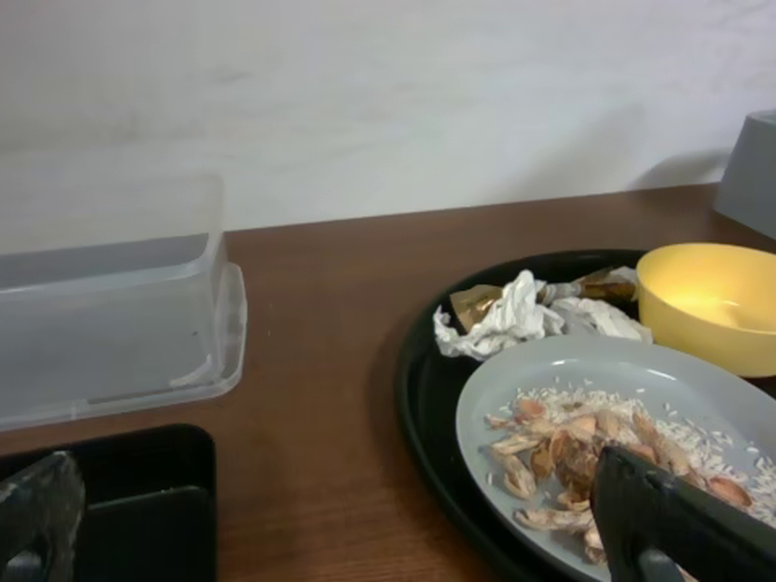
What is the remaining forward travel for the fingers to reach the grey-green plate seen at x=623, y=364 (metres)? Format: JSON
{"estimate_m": 0.221}
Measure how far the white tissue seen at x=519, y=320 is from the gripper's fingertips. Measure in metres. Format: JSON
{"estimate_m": 0.296}
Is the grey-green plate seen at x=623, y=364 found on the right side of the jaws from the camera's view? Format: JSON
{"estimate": true}
